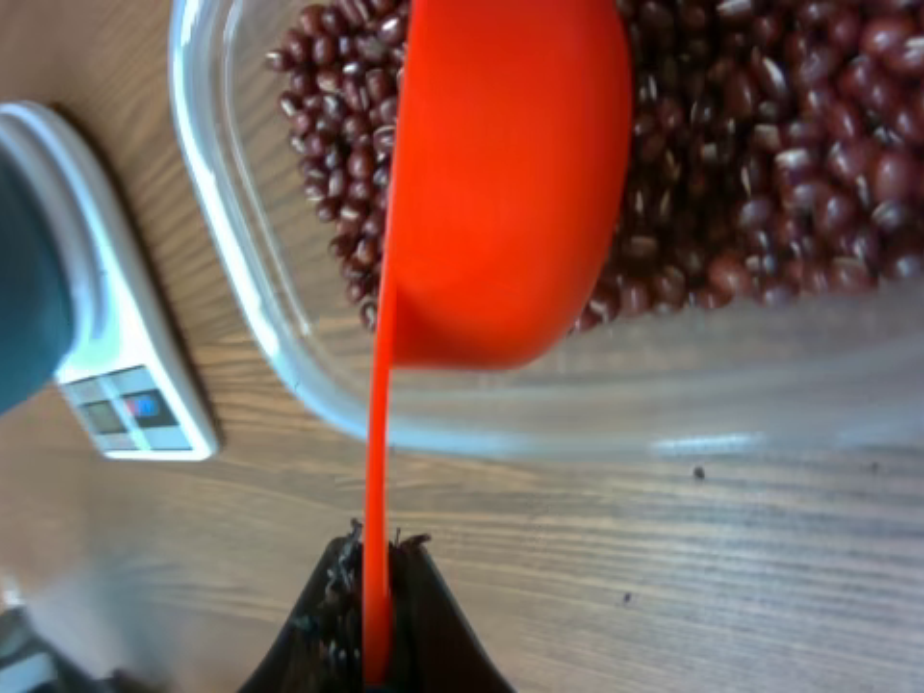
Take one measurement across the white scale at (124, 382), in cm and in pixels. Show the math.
Physical size: about 21.3 cm
Edge pixels: (7, 104), (160, 459)
Apparent size = sqrt((160 - 7)^2 + (459 - 104)^2) = 387 px
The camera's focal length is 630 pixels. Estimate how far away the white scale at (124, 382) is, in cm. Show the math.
Depth = focal length * physical size / apparent size = 630 * 21.3 / 387 = 34.7 cm
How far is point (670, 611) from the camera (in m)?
0.196
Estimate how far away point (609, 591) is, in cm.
21.0
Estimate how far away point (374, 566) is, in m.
0.073
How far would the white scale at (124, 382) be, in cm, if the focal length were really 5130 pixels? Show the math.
Depth = focal length * physical size / apparent size = 5130 * 21.3 / 387 = 282.3 cm
